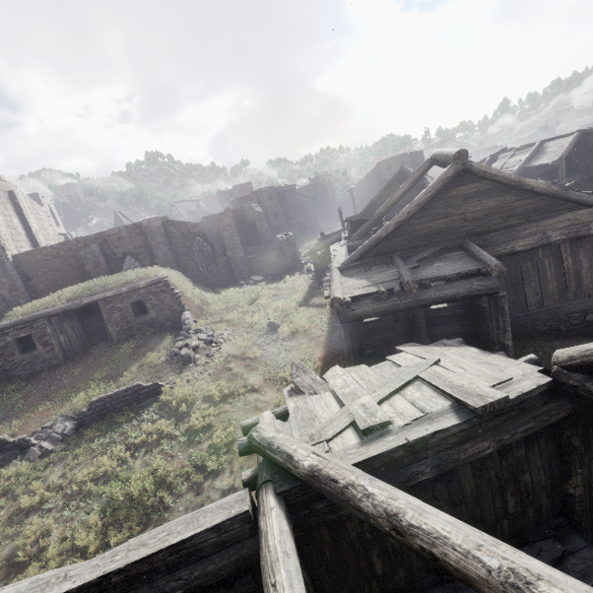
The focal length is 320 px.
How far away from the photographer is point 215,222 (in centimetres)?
4387

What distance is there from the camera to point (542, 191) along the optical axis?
967cm

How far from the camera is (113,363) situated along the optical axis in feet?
50.5

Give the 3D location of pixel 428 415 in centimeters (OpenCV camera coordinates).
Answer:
(198, 179, 478)

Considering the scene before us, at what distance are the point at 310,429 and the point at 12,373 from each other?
17705 millimetres

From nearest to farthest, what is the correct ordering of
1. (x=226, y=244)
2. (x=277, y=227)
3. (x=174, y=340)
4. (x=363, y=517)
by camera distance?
(x=363, y=517), (x=174, y=340), (x=226, y=244), (x=277, y=227)

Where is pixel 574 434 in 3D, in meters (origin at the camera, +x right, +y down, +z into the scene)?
(4.32, 2.15, 4.92)

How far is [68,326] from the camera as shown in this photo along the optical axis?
16.6 meters

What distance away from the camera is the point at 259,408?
11197 millimetres

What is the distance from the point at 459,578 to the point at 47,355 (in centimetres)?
1944

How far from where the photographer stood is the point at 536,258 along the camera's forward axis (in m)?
10.3

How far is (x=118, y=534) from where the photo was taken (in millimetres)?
7970

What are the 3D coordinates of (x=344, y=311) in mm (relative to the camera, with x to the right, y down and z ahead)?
(1457, 460, 9644)

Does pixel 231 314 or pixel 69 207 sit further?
pixel 69 207

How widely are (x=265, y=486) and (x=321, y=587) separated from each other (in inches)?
85.0

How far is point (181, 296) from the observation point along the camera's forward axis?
59.0 ft

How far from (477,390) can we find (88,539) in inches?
385

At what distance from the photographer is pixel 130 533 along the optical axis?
315 inches

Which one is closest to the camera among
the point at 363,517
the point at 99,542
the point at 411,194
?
the point at 363,517

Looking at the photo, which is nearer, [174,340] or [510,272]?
[510,272]

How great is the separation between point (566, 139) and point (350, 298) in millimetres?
25010

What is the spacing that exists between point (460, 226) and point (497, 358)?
20.4 feet

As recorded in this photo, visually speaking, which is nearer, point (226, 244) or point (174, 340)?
point (174, 340)
